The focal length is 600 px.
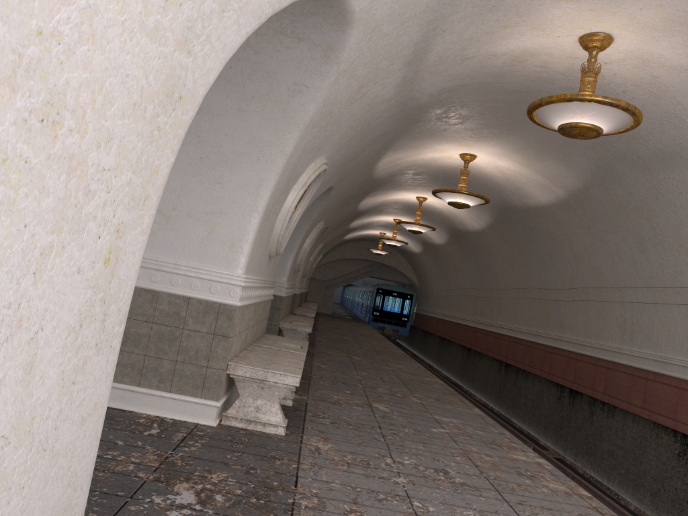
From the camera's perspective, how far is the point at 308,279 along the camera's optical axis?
2424 cm

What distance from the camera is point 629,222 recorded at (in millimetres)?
8728

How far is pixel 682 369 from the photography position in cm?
795

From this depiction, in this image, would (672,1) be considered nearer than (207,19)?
No

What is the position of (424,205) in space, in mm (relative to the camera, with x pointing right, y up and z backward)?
(2205, 1436, -16226)

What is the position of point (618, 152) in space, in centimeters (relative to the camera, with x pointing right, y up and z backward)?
(355, 137, -771)

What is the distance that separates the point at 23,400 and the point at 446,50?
4.97 metres

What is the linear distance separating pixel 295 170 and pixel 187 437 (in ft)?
8.20

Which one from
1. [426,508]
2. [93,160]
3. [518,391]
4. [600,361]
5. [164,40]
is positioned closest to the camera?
[93,160]

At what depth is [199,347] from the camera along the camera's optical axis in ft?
15.7

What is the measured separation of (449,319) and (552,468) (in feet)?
55.2

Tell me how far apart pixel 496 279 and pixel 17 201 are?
15.9 m

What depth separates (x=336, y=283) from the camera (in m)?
31.9

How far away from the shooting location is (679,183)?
7.19 meters

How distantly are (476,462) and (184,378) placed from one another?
103 inches

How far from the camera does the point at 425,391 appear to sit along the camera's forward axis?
29.9ft

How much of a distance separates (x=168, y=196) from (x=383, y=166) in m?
6.30

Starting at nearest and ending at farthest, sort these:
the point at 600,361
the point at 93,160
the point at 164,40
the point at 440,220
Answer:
the point at 93,160 → the point at 164,40 → the point at 600,361 → the point at 440,220

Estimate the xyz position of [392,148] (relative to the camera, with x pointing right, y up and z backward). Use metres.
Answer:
(0.76, 1.71, -9.31)

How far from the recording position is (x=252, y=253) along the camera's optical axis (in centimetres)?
507

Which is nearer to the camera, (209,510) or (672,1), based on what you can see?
(209,510)

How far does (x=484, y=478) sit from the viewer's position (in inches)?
187

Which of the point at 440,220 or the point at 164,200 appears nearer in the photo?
the point at 164,200
